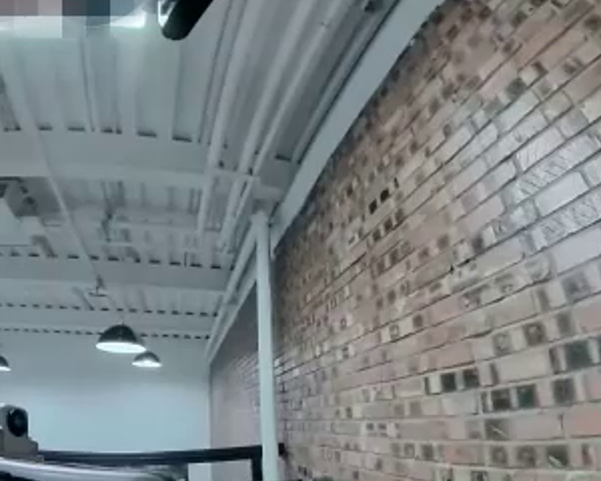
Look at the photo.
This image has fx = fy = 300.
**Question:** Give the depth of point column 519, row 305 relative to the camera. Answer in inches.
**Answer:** 20.7

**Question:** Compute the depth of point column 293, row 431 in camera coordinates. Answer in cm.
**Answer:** 141.3

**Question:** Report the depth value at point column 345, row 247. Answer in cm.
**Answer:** 125.4

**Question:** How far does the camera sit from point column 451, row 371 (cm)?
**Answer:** 64.0

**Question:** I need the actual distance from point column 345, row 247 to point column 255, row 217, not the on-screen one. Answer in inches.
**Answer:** 39.8

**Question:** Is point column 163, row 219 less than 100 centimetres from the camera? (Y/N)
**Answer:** N.

